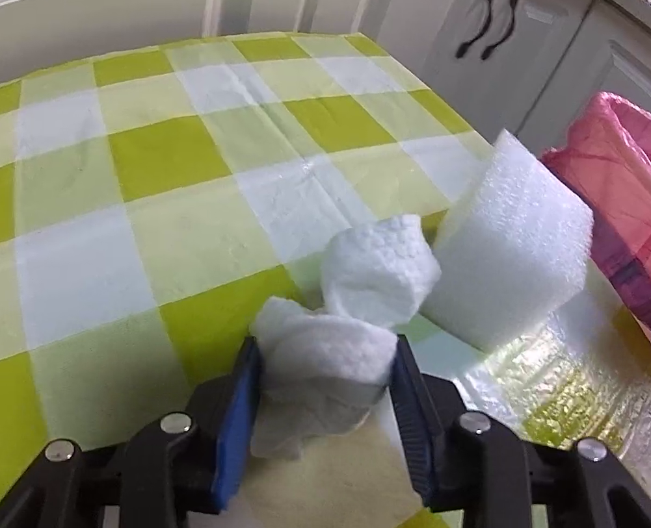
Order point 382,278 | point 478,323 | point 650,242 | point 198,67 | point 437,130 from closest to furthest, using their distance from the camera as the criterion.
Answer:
point 382,278 → point 478,323 → point 650,242 → point 198,67 → point 437,130

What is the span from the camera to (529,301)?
0.435 feet

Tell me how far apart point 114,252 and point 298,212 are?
8.8 cm

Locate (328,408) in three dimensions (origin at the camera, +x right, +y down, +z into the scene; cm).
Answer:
(0.1, 4.3, 11.4)

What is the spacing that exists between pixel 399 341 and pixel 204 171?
13.3 centimetres

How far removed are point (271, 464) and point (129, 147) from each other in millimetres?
170

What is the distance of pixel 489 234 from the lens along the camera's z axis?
0.125m

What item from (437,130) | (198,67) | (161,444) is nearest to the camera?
(161,444)

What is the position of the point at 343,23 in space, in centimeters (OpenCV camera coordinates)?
(1.8, -24.9, 36.2)

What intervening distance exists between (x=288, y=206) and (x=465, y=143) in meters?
0.157

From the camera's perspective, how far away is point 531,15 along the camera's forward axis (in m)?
0.487

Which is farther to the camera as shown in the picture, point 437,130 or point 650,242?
point 437,130

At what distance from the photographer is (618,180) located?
0.719 feet

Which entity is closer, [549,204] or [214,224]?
[549,204]

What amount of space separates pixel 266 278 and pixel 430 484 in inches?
4.48

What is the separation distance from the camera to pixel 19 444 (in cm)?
9.9

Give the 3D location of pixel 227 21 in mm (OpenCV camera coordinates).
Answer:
(-87, -213, 301)

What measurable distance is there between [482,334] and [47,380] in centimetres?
17.4

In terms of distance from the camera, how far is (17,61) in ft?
0.697

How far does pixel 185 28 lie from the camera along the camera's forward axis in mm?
282

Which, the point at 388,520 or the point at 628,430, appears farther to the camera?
the point at 628,430

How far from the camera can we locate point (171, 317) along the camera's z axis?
0.477 ft

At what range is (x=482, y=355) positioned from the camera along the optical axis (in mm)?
170
